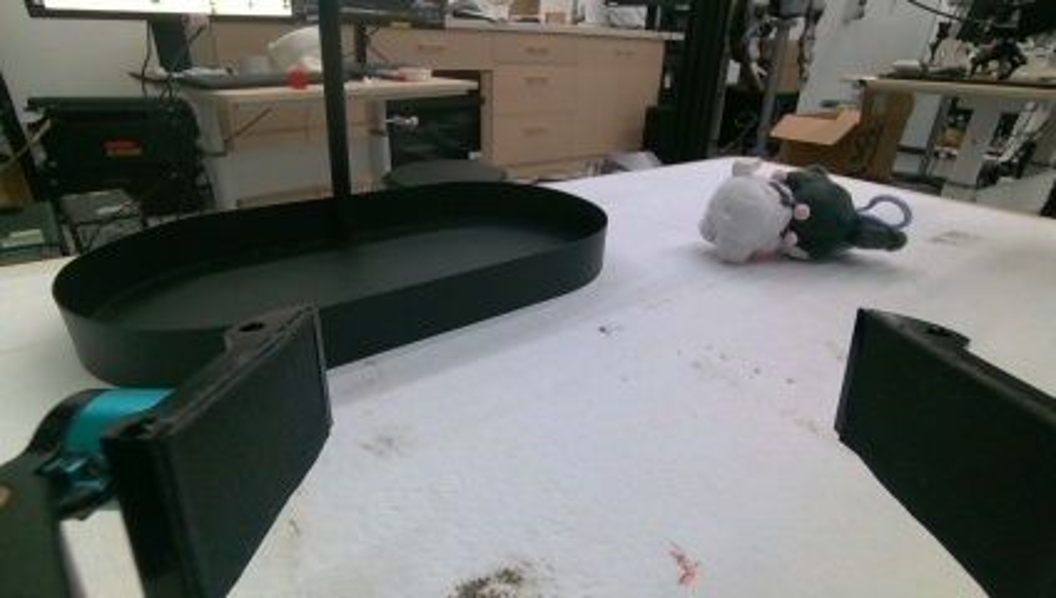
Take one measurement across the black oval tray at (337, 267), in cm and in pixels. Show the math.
Real span ~ 25.7 cm
Opposite edges: (63, 317), (604, 246)
Span in the image = sqrt((604 - 63)**2 + (317 - 246)**2) = 546 px
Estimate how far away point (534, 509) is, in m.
0.170
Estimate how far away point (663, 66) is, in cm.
351.6
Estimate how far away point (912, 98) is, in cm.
220.9
